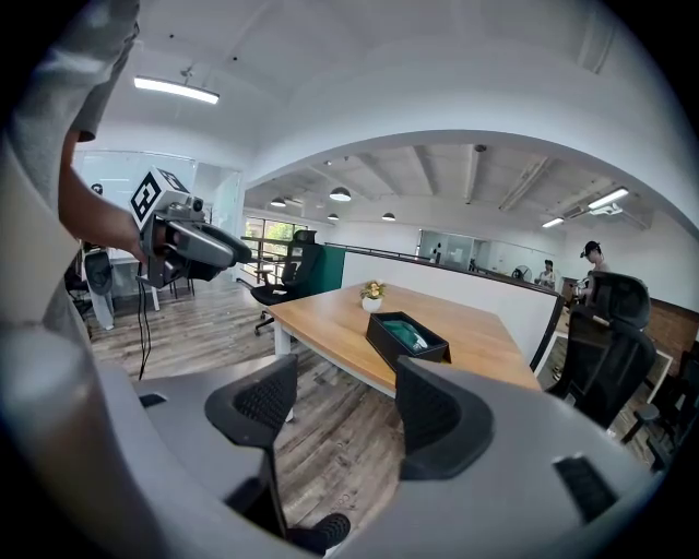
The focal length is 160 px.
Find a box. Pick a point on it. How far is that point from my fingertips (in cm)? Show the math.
Where the fingertips would meet: pixel (340, 353), depth: about 10.7 cm
Box: pixel (382, 339), depth: about 44.1 cm
Ahead = object depth - fingertip depth = 44.1 - 10.7 = 33.4 cm
Right of the fingertips: about 9.7 cm
Down from the fingertips: about 12.4 cm
Distance = sqrt(ahead^2 + right^2 + down^2) = sqrt(33.4^2 + 9.7^2 + 12.4^2) = 36.9 cm
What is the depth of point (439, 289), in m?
1.17
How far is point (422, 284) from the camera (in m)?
1.24
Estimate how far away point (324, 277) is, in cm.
183.3
